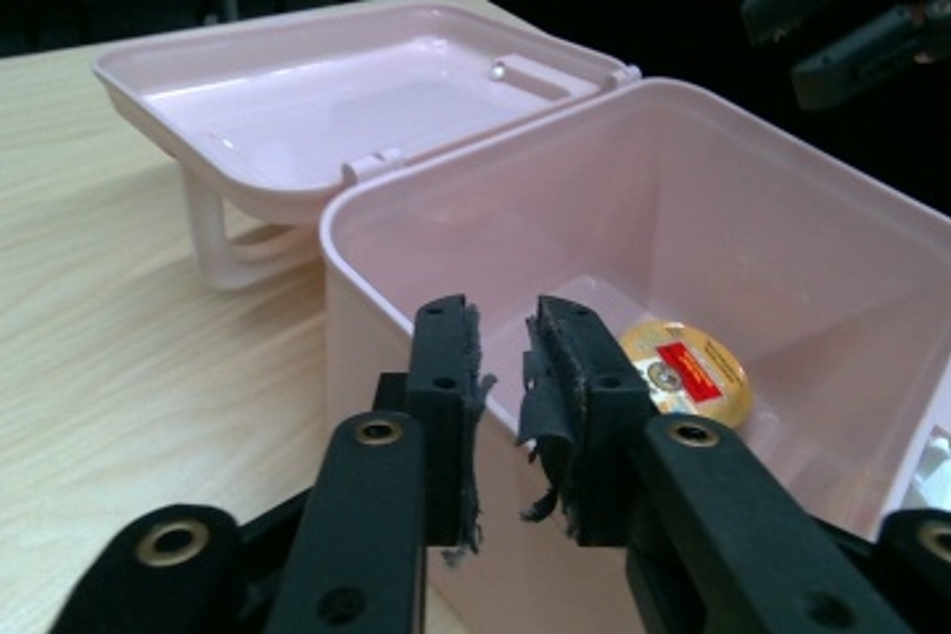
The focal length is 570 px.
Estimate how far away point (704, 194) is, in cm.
28.9
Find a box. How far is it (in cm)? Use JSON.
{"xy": [534, 173], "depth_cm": 24.4}
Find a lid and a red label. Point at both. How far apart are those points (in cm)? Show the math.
Lid: pixel (305, 99), depth: about 28.8 cm
Red label: pixel (701, 389), depth: about 27.7 cm
Difference across the image: about 24.4 cm
Depth difference = 28.8 - 27.7 = 1.1 cm
Straight-line distance = sqrt(difference across the image^2 + depth difference^2) = sqrt(24.4^2 + 1.1^2) = 24.4 cm
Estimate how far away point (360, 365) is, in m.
0.172
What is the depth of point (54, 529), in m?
0.211
